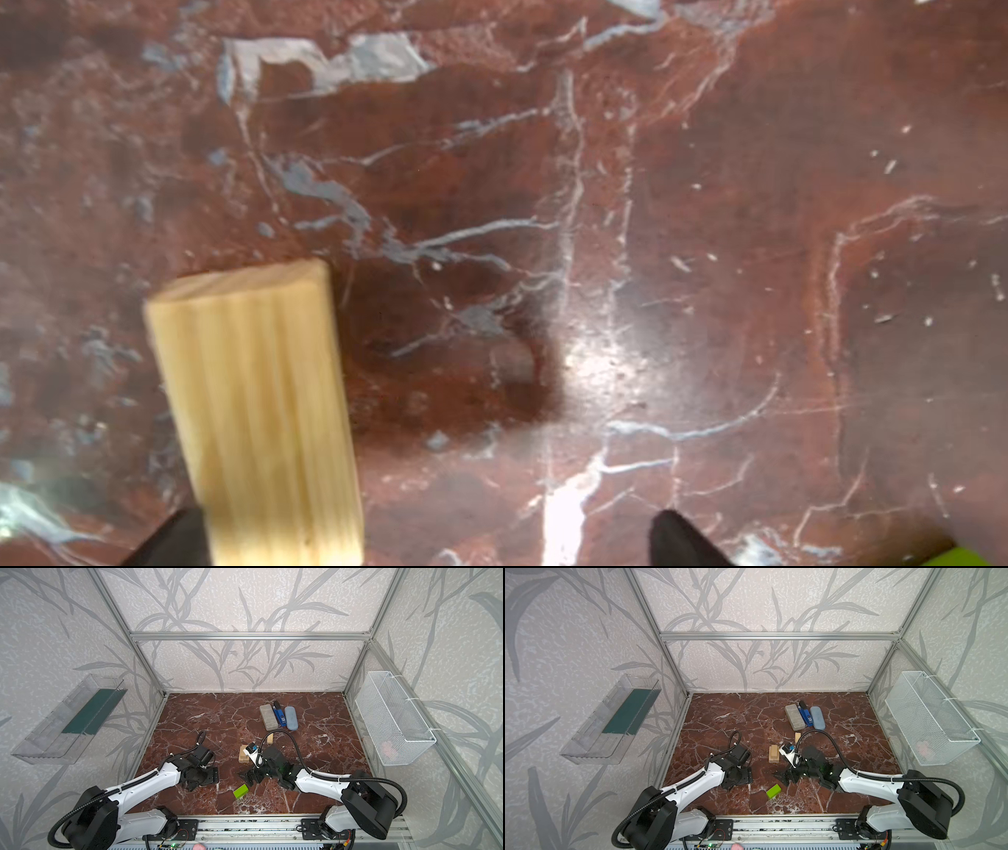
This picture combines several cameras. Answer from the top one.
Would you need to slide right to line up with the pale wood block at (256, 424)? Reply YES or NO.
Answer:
NO
